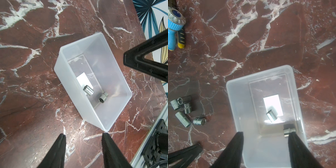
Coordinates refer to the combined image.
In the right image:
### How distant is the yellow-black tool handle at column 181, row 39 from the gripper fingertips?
About 309 mm straight-line.

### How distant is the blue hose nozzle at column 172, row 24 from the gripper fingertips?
About 295 mm straight-line.

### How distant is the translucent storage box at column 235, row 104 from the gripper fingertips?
About 89 mm straight-line.

